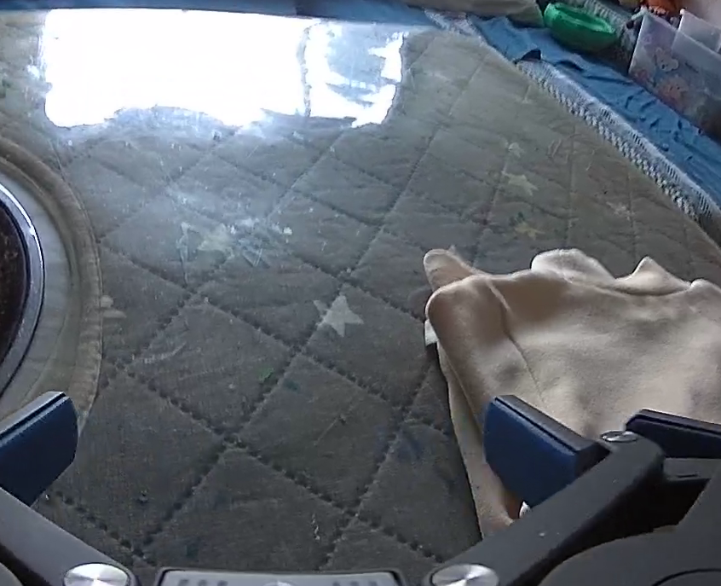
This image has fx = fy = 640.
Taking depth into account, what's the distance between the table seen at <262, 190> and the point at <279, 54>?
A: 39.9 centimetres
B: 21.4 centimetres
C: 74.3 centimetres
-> B
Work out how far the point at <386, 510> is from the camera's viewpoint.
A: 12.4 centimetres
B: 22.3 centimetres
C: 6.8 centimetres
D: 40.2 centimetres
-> B
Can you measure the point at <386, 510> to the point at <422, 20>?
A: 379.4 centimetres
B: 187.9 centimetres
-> B
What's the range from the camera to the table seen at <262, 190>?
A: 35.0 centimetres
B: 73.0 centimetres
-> A
